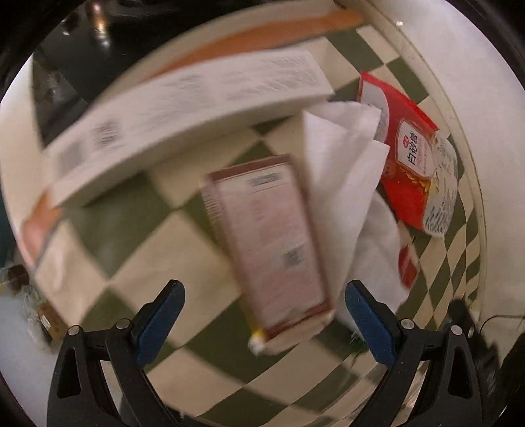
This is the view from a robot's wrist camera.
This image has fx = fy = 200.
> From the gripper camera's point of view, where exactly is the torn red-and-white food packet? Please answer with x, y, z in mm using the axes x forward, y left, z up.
(156, -155, 60)
